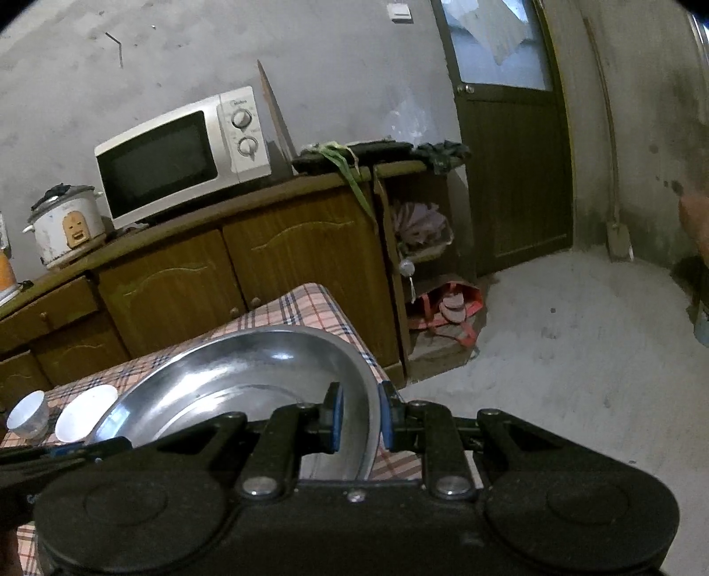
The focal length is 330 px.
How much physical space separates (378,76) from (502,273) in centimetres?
114.9

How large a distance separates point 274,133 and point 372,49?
533 mm

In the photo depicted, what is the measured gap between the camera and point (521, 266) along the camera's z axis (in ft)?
5.471

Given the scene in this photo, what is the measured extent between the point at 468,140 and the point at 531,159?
1.489 ft

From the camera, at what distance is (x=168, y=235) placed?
674mm

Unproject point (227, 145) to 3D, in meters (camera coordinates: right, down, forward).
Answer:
(-0.313, -0.404, 0.694)

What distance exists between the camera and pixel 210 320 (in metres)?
0.788

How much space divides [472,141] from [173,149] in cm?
124.2

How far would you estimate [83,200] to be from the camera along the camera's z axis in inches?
29.34

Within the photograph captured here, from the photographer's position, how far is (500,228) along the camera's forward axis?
61.34 inches

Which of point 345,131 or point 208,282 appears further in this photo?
point 345,131

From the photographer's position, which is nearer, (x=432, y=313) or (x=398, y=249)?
(x=398, y=249)

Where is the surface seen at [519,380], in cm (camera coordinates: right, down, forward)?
(53.2, 22.8, 96.4)

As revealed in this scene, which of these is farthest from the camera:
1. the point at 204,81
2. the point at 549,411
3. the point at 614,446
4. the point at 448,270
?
the point at 448,270

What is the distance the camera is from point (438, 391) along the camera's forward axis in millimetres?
1015

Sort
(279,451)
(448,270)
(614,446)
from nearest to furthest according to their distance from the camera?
(279,451), (614,446), (448,270)

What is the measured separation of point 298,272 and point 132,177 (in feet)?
1.711

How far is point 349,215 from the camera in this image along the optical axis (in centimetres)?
77.8

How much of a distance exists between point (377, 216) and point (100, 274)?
0.746 meters

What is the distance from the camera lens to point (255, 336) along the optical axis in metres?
0.224

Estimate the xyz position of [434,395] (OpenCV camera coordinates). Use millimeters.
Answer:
(251, 268, 1008)

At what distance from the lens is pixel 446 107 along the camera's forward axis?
1.176 metres

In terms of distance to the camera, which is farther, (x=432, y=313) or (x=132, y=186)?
(x=432, y=313)
